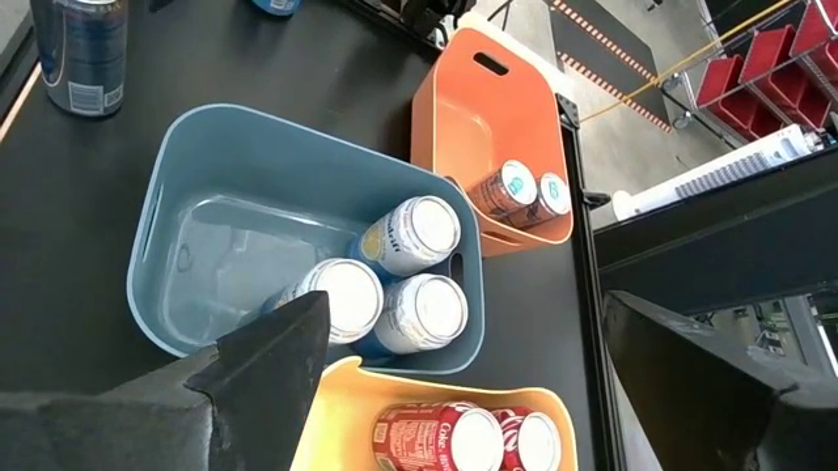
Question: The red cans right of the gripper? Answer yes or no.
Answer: Yes

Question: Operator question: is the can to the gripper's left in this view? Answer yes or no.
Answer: Yes

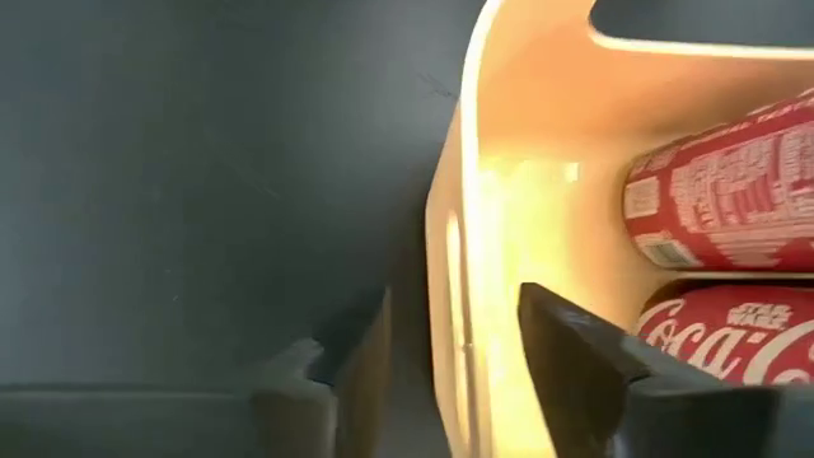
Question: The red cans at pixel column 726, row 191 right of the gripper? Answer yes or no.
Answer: Yes

